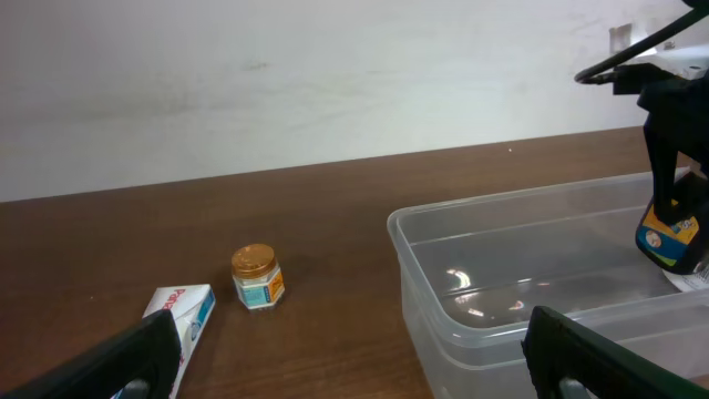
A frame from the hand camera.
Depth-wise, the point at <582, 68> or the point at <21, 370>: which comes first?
Of the point at <582, 68> and the point at <21, 370>, the shallower in depth is the point at <21, 370>.
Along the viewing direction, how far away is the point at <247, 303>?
Looking through the camera, the point at <247, 303> is about 329 millimetres away.
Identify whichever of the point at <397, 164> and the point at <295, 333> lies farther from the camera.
As for the point at <397, 164> and the point at <295, 333>, the farther away is the point at <397, 164>.
